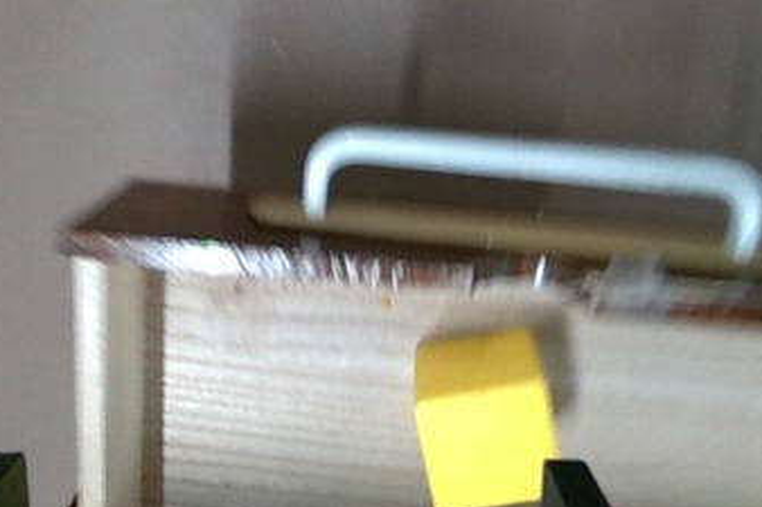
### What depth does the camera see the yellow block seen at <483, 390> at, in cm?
33.6

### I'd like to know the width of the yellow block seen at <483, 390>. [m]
0.052

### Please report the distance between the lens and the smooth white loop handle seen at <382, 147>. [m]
0.321

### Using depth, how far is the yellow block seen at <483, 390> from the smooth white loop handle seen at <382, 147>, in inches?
4.0

